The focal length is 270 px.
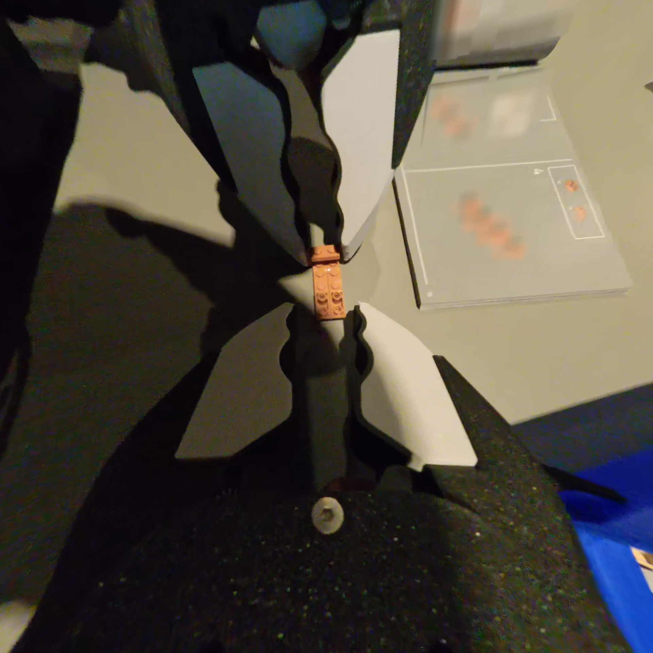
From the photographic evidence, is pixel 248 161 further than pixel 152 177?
No

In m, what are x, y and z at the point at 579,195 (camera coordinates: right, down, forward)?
(0.164, -0.085, 0.178)

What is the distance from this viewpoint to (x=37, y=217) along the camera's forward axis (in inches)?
6.83

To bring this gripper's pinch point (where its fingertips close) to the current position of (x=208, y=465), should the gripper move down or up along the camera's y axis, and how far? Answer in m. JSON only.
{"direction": "down", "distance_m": 0.041}

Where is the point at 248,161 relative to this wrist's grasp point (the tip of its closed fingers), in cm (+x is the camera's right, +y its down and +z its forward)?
(-3.1, -5.7, -3.4)

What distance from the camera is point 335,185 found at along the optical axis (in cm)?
12.0

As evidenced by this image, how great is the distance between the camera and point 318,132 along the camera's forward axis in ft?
0.64

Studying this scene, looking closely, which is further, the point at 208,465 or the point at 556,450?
the point at 556,450

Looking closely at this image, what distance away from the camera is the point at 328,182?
0.18 metres

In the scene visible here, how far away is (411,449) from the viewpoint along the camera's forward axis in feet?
0.21

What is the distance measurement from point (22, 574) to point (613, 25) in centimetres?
53.0

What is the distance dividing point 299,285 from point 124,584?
5.42 inches

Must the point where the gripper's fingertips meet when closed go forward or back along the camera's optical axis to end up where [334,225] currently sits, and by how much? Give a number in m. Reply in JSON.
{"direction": "forward", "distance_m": 0.030}

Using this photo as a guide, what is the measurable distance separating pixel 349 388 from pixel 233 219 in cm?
12.8

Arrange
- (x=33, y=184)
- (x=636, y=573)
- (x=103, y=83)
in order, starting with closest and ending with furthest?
(x=636, y=573)
(x=33, y=184)
(x=103, y=83)

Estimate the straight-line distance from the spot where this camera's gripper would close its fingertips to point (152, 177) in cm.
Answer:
15.2

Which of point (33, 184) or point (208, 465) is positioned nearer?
point (208, 465)

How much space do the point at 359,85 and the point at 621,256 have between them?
187 millimetres

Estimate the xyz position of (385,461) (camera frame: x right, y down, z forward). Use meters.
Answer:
(0.015, 0.034, 0.070)

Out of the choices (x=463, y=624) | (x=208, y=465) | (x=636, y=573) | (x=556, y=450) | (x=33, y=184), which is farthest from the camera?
(x=33, y=184)

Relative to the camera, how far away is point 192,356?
0.15m

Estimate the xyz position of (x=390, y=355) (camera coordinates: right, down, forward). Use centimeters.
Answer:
(2.2, 1.0, 9.4)

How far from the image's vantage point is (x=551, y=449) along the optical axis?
13.9cm

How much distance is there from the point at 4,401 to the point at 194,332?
0.10 metres

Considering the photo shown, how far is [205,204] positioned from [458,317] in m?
0.17

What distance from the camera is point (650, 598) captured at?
80 millimetres

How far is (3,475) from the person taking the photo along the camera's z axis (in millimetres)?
133
